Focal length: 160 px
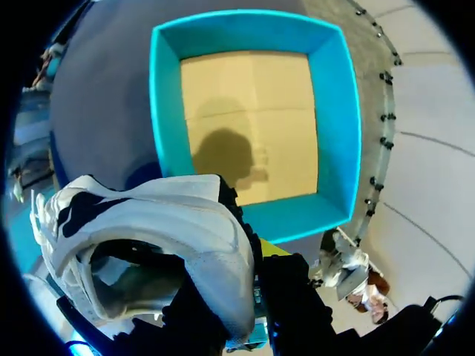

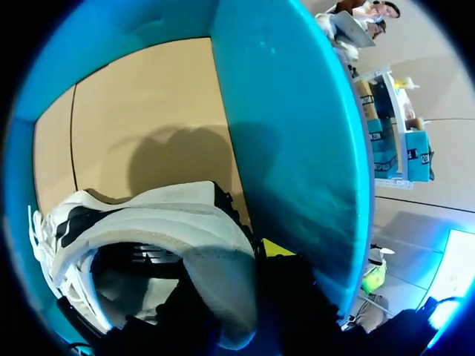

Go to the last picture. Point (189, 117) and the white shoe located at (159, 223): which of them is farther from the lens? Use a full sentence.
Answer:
Depth comparison of point (189, 117) and the white shoe located at (159, 223): the farther is point (189, 117).
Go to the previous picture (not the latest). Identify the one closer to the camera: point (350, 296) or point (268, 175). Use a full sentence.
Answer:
Weighing point (350, 296) against point (268, 175) for camera distance, the nearer is point (268, 175).
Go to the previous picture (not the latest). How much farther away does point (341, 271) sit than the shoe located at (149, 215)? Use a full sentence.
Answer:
Depth-wise, point (341, 271) exceeds the shoe located at (149, 215) by 944 mm.
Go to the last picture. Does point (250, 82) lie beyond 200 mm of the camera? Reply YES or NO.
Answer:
NO
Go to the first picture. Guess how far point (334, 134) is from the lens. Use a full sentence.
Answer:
From the look of it, point (334, 134) is 264 mm from the camera.
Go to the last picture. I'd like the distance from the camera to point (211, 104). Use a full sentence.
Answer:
Point (211, 104) lies at roughly 152 mm from the camera.
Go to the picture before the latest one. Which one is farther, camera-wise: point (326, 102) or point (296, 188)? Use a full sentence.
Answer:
Checking point (326, 102) against point (296, 188), the farther from the camera turns out to be point (296, 188).
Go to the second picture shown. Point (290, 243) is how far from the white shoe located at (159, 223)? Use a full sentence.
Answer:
A string stretched from the white shoe located at (159, 223) to point (290, 243) would measure 85 mm.
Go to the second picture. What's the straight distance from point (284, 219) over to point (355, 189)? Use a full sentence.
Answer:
As the crow flies, point (284, 219) to point (355, 189) is 62 mm.
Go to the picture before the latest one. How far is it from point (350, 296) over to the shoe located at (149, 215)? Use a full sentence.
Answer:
Taking depth into account, point (350, 296) and the shoe located at (149, 215) are 1798 mm apart.
